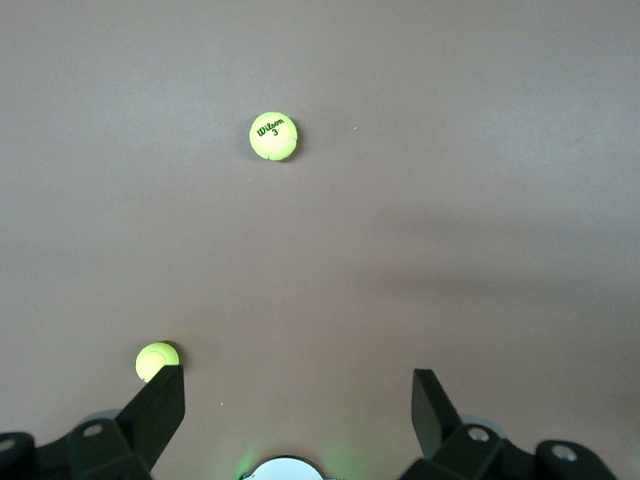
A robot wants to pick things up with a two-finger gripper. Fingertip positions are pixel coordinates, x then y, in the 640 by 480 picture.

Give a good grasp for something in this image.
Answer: [[263, 164], [287, 109]]

